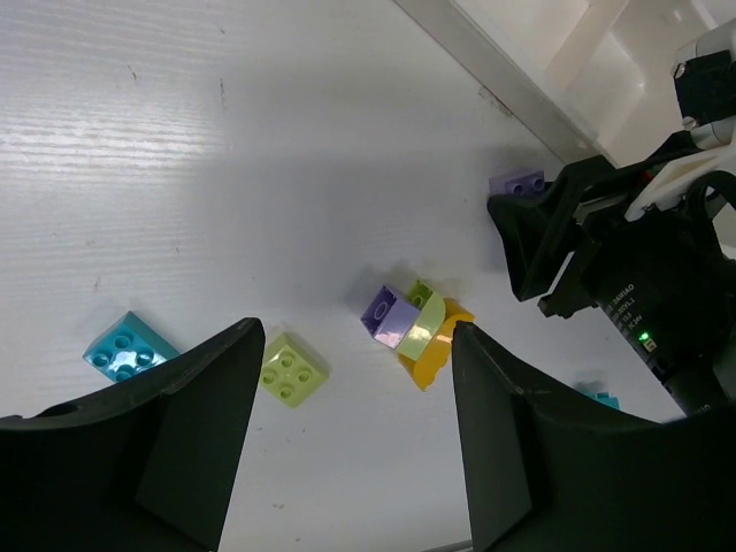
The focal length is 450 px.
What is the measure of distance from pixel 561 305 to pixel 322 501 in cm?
24.5

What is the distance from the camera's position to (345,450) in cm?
35.0

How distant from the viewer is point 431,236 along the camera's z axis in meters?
0.31

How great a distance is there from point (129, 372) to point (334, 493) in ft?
0.62

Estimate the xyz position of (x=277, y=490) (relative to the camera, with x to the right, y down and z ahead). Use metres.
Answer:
(-0.069, 0.161, 0.343)

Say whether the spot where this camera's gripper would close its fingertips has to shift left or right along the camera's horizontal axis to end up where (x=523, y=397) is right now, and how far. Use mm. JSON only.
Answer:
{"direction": "right", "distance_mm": 34}

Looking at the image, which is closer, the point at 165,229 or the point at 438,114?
the point at 165,229

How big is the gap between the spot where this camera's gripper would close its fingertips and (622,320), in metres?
0.14

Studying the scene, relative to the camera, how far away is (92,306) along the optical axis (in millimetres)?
266

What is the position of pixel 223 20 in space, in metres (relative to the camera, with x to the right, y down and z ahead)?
(-0.078, -0.140, 0.241)

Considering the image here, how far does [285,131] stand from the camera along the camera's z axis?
0.27 metres

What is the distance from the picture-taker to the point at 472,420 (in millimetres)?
112

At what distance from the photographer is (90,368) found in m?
0.28

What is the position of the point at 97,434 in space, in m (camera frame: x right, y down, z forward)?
(-0.039, 0.022, 0.064)

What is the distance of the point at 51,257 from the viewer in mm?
252

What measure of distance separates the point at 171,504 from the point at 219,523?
0.03 m

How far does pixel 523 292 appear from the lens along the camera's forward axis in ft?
0.88

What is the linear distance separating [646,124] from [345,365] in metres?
0.28

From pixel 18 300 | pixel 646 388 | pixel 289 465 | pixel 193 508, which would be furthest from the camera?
pixel 646 388

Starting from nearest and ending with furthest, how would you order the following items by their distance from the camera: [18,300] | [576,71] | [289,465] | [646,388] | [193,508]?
[193,508], [18,300], [576,71], [289,465], [646,388]

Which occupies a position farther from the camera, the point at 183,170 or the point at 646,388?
the point at 646,388

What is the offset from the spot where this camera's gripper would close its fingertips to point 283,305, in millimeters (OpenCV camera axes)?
(-50, 0, 150)

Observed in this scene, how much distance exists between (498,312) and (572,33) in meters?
0.20

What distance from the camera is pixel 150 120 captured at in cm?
24.6

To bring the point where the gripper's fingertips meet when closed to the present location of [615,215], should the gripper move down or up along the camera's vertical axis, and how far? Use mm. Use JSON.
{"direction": "up", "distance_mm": 46}

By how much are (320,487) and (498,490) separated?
0.980 ft

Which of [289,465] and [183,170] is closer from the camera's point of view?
[183,170]
